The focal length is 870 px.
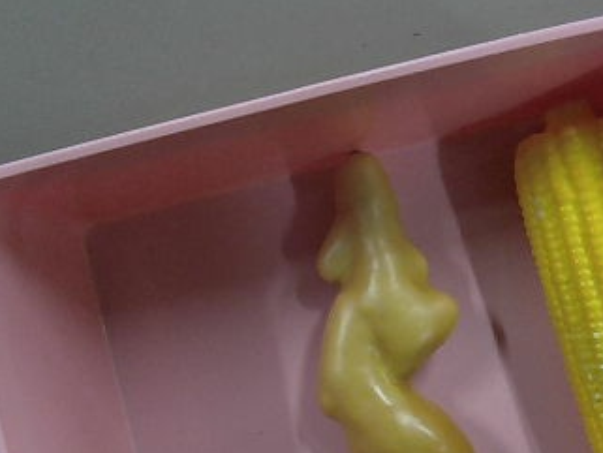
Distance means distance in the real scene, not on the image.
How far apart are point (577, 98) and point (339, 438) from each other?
16.1 centimetres

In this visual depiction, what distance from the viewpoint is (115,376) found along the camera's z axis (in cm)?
35.4

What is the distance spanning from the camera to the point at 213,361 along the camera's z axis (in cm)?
35.2

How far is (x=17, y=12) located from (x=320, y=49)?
0.406 ft

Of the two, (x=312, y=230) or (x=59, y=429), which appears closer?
(x=59, y=429)

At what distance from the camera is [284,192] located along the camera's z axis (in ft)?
1.166

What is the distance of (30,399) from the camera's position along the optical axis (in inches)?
10.95

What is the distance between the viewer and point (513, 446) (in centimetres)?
34.4

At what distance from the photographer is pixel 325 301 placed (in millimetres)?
352

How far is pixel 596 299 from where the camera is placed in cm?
30.1

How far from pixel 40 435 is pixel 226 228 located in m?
0.114

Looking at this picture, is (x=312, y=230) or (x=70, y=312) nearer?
(x=70, y=312)

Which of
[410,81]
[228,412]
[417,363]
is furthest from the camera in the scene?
[228,412]

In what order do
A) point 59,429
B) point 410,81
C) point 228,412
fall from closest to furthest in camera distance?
point 410,81
point 59,429
point 228,412

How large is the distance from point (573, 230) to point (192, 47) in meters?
0.169

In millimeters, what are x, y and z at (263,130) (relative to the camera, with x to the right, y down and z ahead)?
(-12, -30, 280)

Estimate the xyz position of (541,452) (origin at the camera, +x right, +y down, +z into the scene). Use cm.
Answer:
(9.7, 9.1, 34.3)

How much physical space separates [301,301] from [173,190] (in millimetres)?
67

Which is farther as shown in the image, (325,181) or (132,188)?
(325,181)

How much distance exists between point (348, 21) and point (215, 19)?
0.054m

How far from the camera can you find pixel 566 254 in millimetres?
306

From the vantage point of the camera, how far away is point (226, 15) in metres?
0.362

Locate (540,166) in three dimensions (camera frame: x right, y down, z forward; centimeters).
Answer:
(8.6, -2.2, 31.1)
